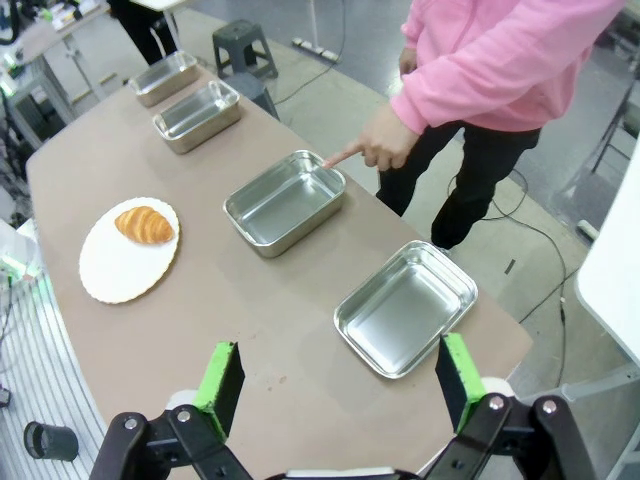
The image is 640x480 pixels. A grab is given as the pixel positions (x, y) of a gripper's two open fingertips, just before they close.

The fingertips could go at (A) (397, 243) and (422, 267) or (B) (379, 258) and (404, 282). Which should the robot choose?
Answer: B

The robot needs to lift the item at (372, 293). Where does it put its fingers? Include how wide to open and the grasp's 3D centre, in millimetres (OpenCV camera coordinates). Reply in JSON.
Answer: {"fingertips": [[327, 302], [377, 309]], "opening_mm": 72, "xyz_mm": [44, 83, 503]}

